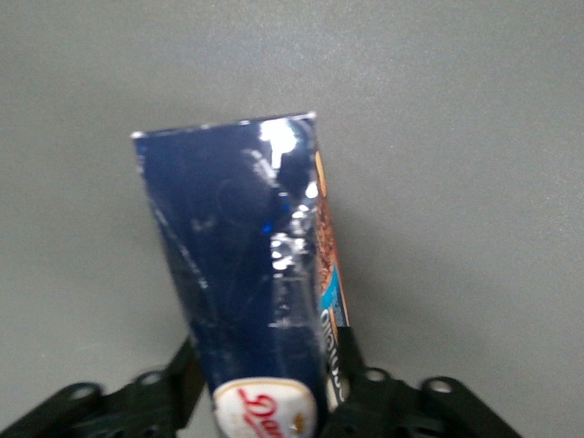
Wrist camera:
**Question:** Measured from the camera, is the cookie box at (245,265) farther than pixel (335,156)?
a: No
b: Yes
**Answer:** a

**Question:** What's the range from the camera to pixel (180,262)?
a: 93 millimeters
b: 185 millimeters
c: 367 millimeters
**Answer:** a

**Question:** Pixel (566,158) nearer to the lens than pixel (113,352)?
a: No
b: Yes
**Answer:** b

